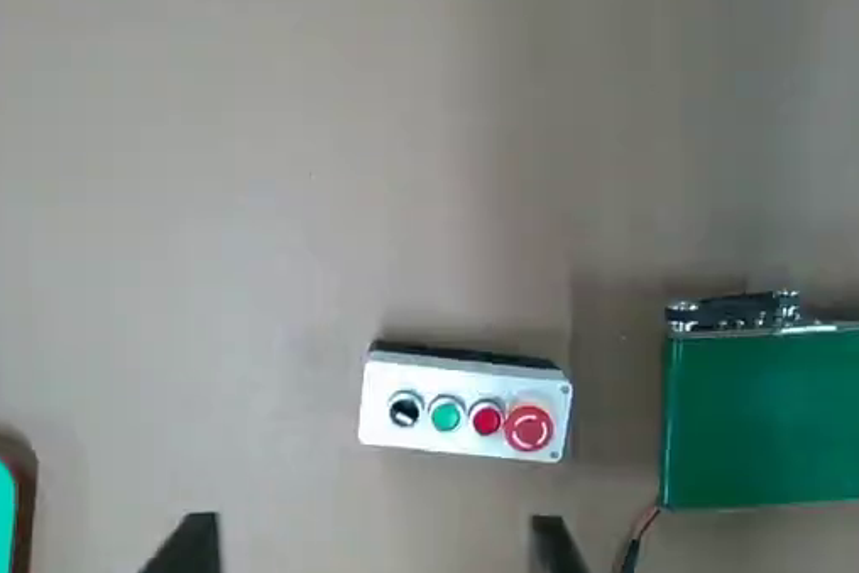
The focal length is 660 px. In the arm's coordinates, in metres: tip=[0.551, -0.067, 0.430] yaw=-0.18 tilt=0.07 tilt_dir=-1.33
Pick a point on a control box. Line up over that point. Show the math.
Control box: pixel (462, 413)
Where the gripper would land: (397, 287)
Error right in the picture ≈ 0.051 m
Error up in the picture ≈ -0.092 m
Picture right, in the arm's axes = (cos(yaw), sin(yaw)) = (cos(-0.18), sin(-0.18)) = (0.984, -0.179)
Picture up, in the arm's axes = (-sin(yaw), cos(yaw)) = (0.179, 0.984)
Move = error right * picture right + error up * picture up = 0.051 * (0.984, -0.179) + (-0.092) * (0.179, 0.984) = (0.034, -0.100) m
Target = tip + move = (0.551, -0.067) + (0.034, -0.100) = (0.585, -0.167) m
Length of the move = sqrt(0.034^2 + (-0.100)^2) = 0.106 m
Already lined up (within 0.02 m)? 0.106 >= 0.02, so no
